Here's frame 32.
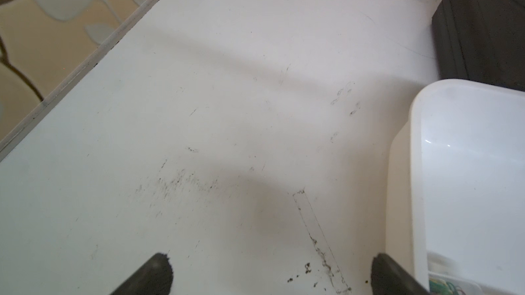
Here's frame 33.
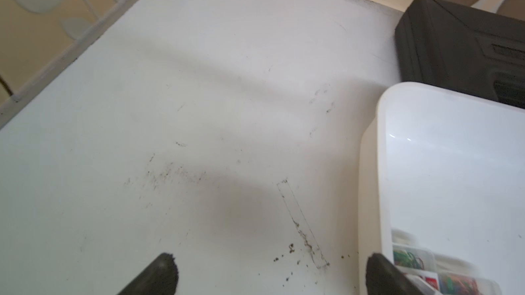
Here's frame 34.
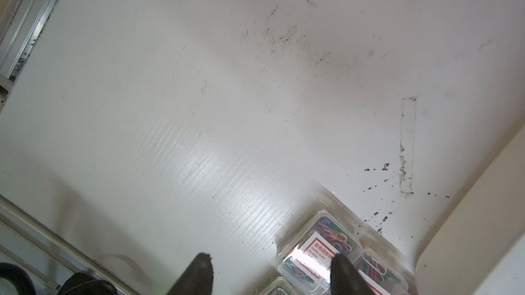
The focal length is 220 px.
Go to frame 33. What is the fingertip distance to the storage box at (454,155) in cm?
Estimated at 28.6 cm.
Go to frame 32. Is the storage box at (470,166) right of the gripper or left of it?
Right, as far as I can tell.
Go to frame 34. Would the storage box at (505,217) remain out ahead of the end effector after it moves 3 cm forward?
yep
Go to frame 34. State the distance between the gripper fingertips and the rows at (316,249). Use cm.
That's about 11.5 cm.
